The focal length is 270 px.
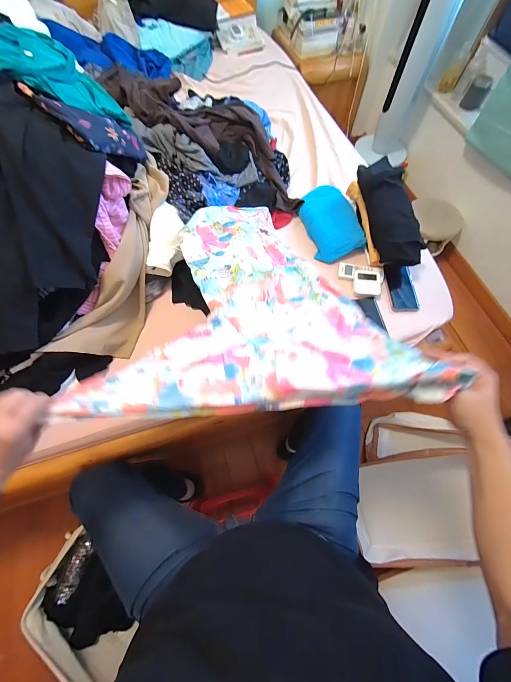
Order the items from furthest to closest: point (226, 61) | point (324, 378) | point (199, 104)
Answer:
point (226, 61) → point (199, 104) → point (324, 378)

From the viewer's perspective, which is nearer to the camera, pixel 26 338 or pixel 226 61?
pixel 26 338

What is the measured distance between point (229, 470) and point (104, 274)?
0.831m

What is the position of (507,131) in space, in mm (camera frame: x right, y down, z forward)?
(968, -806, 1027)

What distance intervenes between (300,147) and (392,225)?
584 mm

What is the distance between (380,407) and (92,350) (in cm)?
104.6

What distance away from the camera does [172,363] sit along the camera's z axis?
0.461 meters

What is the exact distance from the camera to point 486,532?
0.357 meters

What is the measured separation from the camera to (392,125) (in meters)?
1.345

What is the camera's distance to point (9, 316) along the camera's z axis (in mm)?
555

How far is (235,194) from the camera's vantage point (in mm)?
868

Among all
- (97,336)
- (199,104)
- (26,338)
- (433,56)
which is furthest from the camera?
(433,56)

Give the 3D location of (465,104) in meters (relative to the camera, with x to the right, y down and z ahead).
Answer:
(0.954, -1.072, 1.214)

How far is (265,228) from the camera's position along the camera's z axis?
0.799 meters

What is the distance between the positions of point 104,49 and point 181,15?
0.437 m

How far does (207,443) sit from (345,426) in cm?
67.3

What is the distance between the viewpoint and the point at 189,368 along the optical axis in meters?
0.444

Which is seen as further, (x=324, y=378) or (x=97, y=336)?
(x=97, y=336)

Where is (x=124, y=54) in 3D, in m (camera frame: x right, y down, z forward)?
(-0.514, -1.128, 1.050)

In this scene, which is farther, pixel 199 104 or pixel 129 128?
pixel 199 104

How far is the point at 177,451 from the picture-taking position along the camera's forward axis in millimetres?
1112

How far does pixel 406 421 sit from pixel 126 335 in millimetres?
1045

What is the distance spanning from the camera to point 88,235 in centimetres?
58.8
